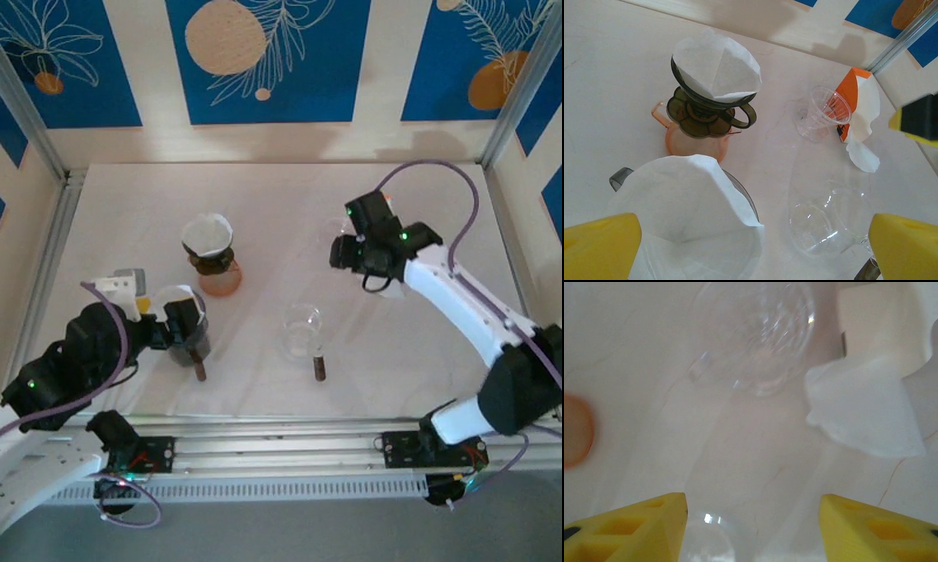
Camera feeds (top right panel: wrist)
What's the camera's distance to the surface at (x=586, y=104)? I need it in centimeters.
I'd say 35.9cm.
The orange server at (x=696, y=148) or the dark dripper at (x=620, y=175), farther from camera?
the orange server
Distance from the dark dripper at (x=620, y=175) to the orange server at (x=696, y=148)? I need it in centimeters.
My estimate is 21.2cm.
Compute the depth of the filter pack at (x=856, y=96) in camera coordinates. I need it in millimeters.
516mm, roughly.
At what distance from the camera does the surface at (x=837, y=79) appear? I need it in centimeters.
It's 73.5cm away.
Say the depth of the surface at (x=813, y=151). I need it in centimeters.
Depth: 51.0cm.
